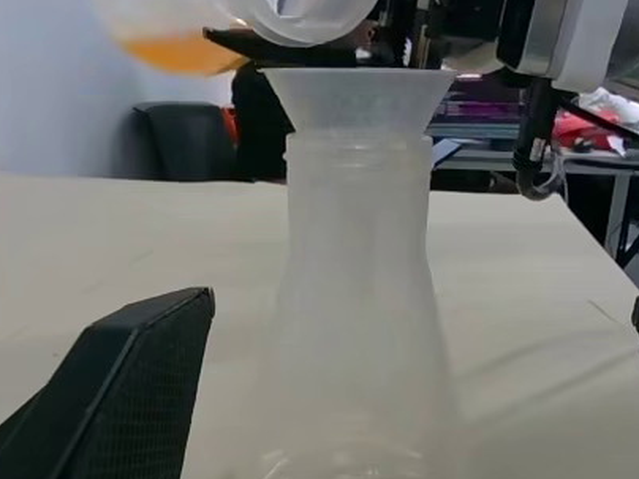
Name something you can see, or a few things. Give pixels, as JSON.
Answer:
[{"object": "bottle", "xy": [355, 365]}, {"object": "orange liquid", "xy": [176, 52]}]

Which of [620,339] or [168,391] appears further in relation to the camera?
[620,339]

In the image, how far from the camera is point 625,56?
0.258 m

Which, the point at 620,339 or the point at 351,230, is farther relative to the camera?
the point at 620,339

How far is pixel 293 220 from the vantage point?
0.180 m

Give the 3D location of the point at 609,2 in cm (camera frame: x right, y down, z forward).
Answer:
(8.4, -6.9, 17.6)

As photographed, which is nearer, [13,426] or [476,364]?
[13,426]

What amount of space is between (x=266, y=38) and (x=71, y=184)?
662mm

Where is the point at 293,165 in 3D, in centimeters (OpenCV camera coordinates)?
(-0.7, -2.0, 17.1)

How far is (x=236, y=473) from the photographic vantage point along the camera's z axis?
22.7cm

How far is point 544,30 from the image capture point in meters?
0.185

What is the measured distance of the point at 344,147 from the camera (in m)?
0.164

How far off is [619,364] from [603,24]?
19.7cm

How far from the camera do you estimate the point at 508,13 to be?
0.194 metres

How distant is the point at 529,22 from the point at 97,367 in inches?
6.56

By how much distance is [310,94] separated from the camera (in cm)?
15.9

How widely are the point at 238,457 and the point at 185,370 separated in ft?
0.526

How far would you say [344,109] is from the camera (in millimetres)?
160
